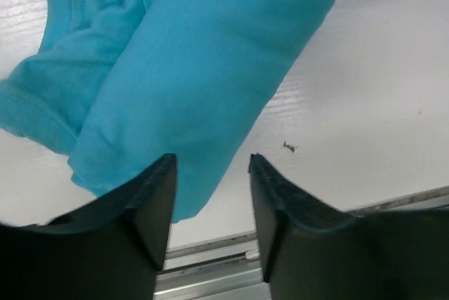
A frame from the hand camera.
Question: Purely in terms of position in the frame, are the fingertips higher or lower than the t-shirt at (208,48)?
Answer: The fingertips are lower in the frame.

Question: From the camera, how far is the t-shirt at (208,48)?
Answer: From where the picture was taken, the t-shirt at (208,48) is about 182 millimetres away.

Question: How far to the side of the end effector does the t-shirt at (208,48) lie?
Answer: Measured sideways from the fingers, the position of the t-shirt at (208,48) is 4 millimetres to the left.

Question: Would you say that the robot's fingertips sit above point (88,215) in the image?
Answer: Yes.

